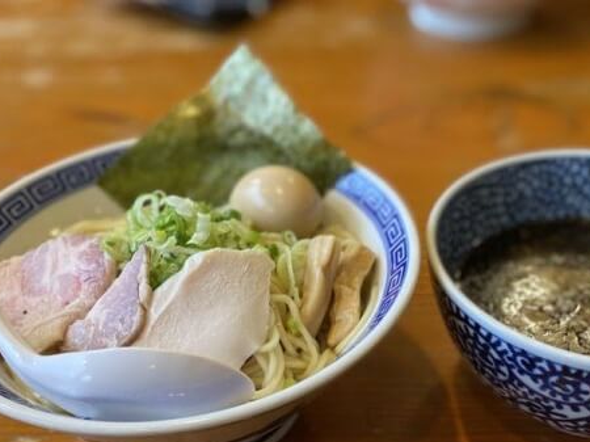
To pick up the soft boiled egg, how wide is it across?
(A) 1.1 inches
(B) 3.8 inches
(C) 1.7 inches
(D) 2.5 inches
C
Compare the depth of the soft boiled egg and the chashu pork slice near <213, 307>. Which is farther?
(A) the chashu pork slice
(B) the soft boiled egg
B
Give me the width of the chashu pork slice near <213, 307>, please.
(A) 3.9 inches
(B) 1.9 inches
B
